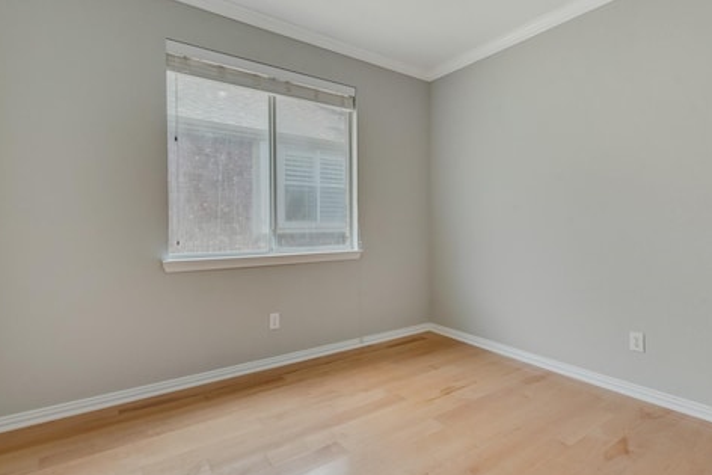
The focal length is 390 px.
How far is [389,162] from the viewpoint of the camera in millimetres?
3442

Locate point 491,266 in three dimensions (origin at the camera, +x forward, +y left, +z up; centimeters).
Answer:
(311, -114, -23)

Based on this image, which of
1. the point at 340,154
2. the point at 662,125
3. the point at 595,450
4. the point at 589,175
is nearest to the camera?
the point at 595,450

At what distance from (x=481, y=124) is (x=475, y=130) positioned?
0.26ft

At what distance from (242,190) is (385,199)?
1.24 meters

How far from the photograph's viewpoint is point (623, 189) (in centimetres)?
221

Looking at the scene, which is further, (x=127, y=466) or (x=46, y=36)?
(x=46, y=36)

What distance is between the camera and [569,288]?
8.30 ft

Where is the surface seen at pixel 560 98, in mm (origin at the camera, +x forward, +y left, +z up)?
(2537, -1442, 974)

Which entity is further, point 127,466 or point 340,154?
point 340,154

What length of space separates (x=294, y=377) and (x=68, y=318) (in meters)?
1.32

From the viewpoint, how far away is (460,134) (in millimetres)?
3347

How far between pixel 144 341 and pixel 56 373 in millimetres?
407

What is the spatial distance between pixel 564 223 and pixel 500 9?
1.54 meters

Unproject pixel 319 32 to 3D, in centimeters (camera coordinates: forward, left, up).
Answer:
(293, 26, 157)

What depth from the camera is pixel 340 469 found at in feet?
5.56

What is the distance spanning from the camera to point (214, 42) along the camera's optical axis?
263 cm

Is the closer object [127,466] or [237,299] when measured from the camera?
[127,466]

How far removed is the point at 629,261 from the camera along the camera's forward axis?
2.19 metres

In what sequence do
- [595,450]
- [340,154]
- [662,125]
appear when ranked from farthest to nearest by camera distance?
1. [340,154]
2. [662,125]
3. [595,450]

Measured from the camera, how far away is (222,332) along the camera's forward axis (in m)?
2.71

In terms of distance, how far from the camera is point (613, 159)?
7.43 feet

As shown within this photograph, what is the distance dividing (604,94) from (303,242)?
2338mm
